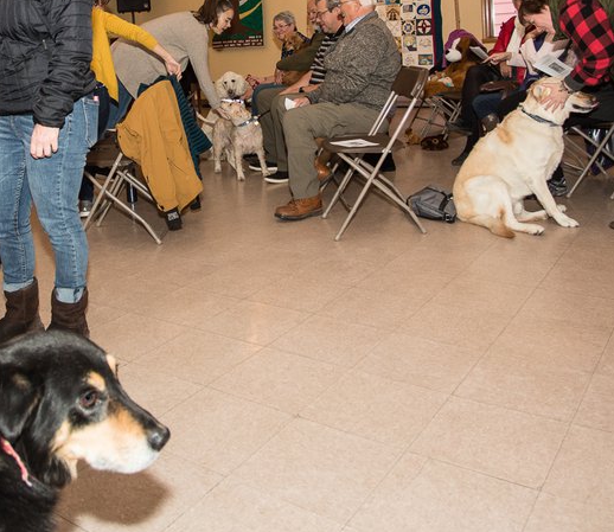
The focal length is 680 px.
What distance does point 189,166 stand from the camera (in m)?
4.17

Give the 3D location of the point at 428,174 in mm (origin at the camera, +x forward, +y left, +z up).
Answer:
(5424, -963, 723)

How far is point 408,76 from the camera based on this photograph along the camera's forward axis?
12.9ft

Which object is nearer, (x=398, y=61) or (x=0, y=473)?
(x=0, y=473)

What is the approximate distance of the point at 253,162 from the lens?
6.30 metres

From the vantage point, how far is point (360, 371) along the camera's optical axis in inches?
94.6

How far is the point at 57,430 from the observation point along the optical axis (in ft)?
3.76

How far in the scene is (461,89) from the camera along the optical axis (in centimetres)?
609

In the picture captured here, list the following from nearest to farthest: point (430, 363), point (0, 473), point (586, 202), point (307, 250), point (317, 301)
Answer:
point (0, 473) < point (430, 363) < point (317, 301) < point (307, 250) < point (586, 202)

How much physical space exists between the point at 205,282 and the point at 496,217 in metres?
1.69

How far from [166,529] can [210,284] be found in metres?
1.76

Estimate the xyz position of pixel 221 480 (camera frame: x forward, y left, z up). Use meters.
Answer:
(1.83, 0.23, -0.58)

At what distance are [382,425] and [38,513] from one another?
115 centimetres

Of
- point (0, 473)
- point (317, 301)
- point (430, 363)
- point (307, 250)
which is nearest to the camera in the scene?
point (0, 473)

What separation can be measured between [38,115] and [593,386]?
6.40ft

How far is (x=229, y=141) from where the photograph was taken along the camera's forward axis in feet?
19.7

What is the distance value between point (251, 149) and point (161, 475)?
4307mm

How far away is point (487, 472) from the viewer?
1818 millimetres

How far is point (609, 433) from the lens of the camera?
1965 millimetres

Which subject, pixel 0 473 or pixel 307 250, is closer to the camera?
pixel 0 473

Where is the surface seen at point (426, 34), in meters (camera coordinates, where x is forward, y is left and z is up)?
(8.72, -1.51, 2.94)

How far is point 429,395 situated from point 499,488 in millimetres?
506

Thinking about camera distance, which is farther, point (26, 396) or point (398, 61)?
point (398, 61)
